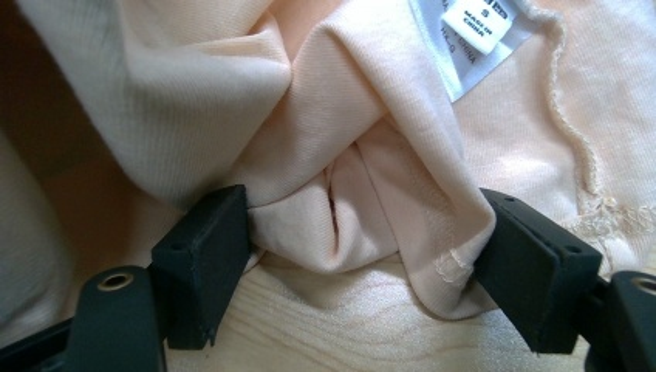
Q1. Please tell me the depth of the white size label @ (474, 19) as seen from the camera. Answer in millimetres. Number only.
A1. 87

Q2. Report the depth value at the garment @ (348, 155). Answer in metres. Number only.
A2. 0.087

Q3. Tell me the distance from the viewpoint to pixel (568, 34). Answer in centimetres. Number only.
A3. 9.1

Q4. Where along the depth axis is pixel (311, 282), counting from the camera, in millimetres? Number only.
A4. 103

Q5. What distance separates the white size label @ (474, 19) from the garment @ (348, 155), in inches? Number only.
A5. 1.9

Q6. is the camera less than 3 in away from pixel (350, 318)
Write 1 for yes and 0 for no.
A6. 0

